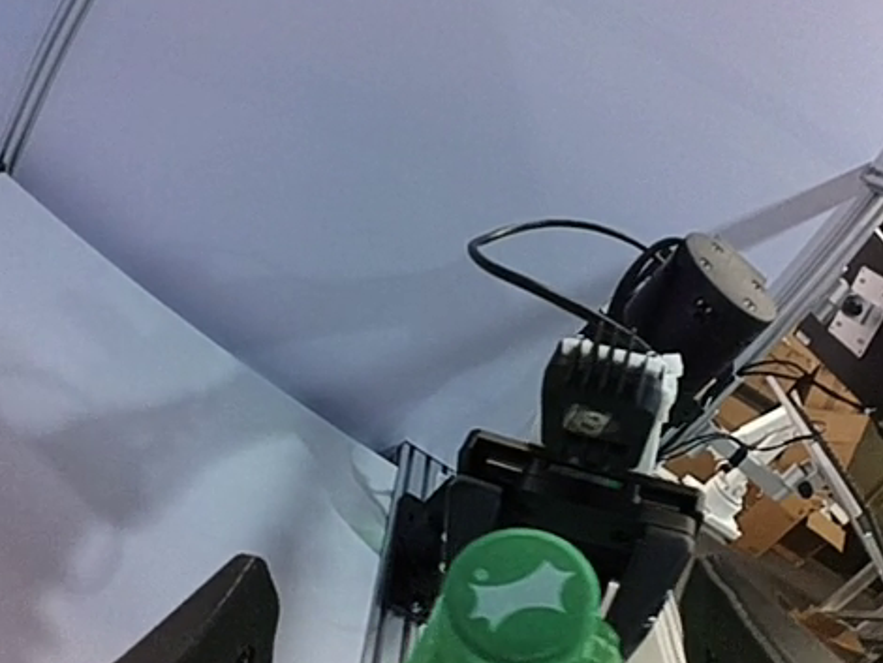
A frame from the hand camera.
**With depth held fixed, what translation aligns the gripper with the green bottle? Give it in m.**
right: 0.006 m, down: 0.014 m

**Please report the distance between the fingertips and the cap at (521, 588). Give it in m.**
0.015 m

